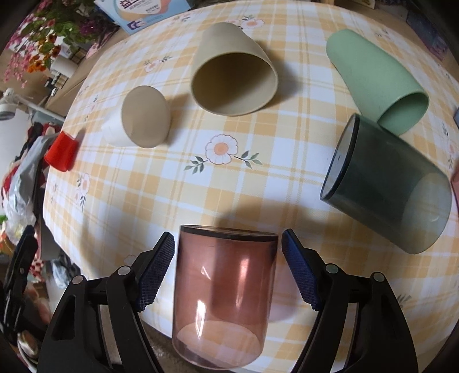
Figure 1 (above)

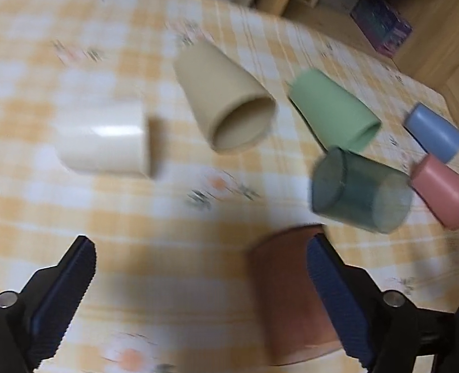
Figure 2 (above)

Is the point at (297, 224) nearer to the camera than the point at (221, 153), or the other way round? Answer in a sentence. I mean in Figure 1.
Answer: The point at (297, 224) is nearer the lens.
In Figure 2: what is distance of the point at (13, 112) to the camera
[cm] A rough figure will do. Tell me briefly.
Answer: Close to 23 cm.
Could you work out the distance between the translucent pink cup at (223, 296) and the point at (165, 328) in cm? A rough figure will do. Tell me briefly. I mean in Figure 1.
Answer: Just about 14 cm.
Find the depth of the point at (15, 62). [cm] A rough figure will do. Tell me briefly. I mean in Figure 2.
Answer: 26 cm, roughly.
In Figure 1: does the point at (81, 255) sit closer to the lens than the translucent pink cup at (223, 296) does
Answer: No.
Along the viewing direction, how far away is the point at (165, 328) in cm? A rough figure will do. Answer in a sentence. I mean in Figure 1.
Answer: Its depth is about 15 cm.
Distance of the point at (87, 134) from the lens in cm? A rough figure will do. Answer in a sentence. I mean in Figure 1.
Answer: The depth is 25 cm.
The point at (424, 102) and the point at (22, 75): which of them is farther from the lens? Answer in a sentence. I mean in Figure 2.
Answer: The point at (424, 102) is deeper.
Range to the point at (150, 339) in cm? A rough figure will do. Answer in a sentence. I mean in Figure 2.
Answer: I'd estimate 19 cm.
